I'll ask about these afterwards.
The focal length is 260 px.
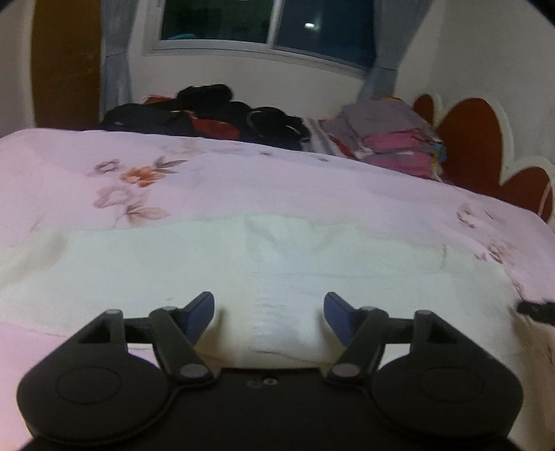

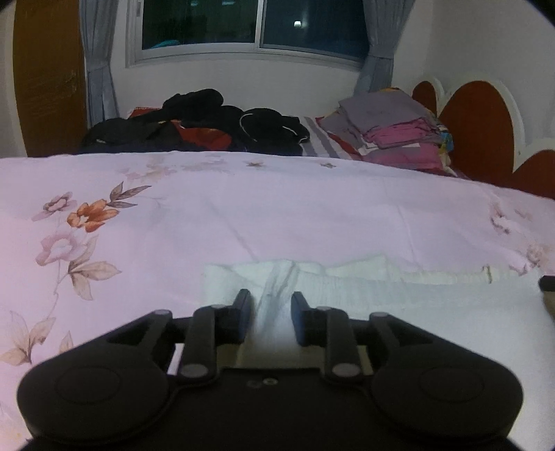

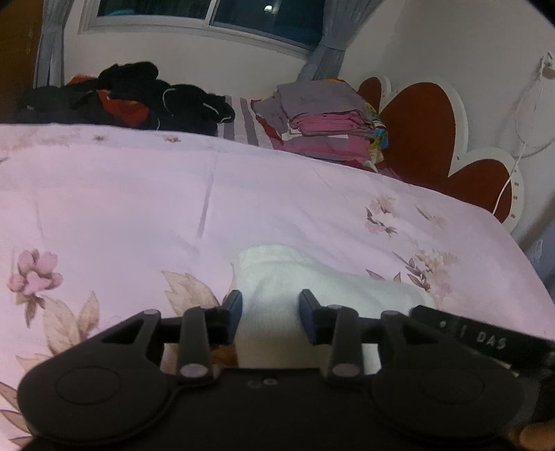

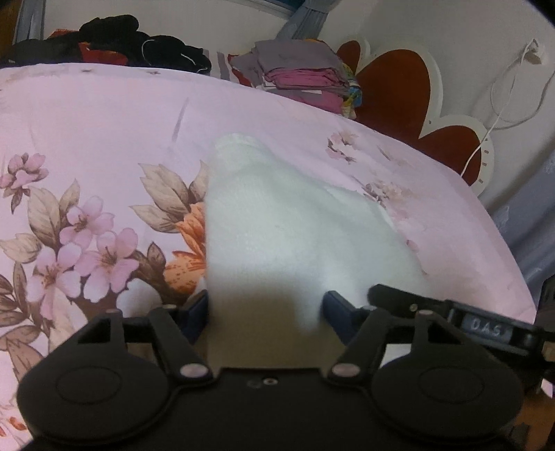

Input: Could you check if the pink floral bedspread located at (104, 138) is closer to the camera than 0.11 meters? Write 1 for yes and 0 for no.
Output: 0
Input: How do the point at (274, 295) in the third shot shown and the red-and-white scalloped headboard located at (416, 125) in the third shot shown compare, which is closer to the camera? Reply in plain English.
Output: Comparing the point at (274, 295) in the third shot shown with the red-and-white scalloped headboard located at (416, 125) in the third shot shown, the nearer to the camera is the point at (274, 295) in the third shot shown.
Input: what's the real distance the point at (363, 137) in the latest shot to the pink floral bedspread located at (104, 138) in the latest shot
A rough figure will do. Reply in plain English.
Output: The distance of the point at (363, 137) in the latest shot from the pink floral bedspread located at (104, 138) in the latest shot is about 0.43 meters.
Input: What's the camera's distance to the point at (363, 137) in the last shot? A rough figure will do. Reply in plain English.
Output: The point at (363, 137) in the last shot appears at a camera distance of 0.45 meters.
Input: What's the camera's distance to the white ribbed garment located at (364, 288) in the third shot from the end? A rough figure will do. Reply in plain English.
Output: Looking through the camera, the white ribbed garment located at (364, 288) in the third shot from the end is about 0.19 meters away.
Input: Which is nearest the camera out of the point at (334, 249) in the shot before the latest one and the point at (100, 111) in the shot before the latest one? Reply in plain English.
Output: Of the two, the point at (334, 249) in the shot before the latest one and the point at (100, 111) in the shot before the latest one, the one nearest the camera is the point at (334, 249) in the shot before the latest one.
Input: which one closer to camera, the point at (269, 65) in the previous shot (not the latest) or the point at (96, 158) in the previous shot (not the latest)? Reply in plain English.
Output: Measured from the camera, the closer of the point at (269, 65) in the previous shot (not the latest) and the point at (96, 158) in the previous shot (not the latest) is the point at (96, 158) in the previous shot (not the latest).
